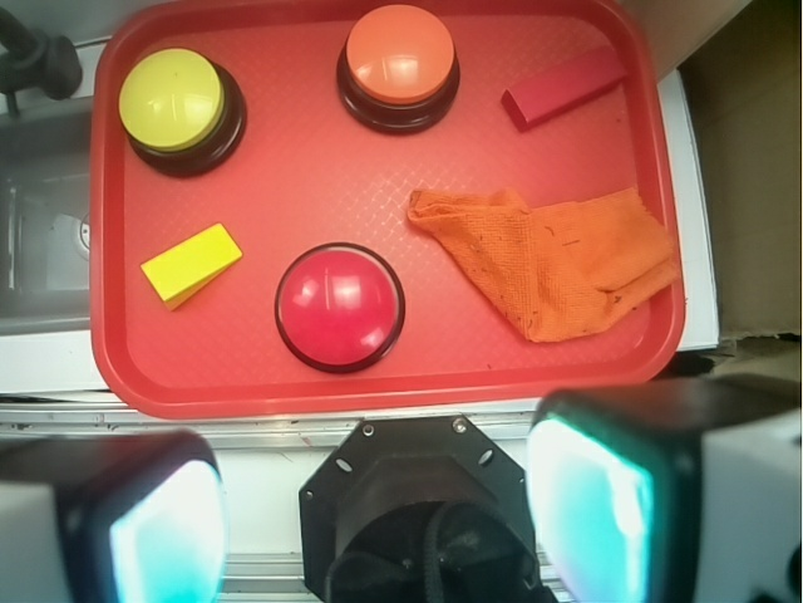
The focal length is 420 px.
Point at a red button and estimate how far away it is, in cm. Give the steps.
Position in the image: (340, 305)
Edges: (339, 244), (339, 372)
Span in pixels = 372 - 244 = 128 px
Physical span: about 8.5 cm
Distance = focal length * physical span / span in pixels = 420 * 8.5 / 128 = 27.9 cm
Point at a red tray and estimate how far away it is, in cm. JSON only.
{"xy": [378, 378], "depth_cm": 29.4}
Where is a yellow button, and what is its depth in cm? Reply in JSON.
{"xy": [171, 99], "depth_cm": 26.6}
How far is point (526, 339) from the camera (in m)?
0.30
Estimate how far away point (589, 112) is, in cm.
31.5
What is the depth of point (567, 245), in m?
0.29
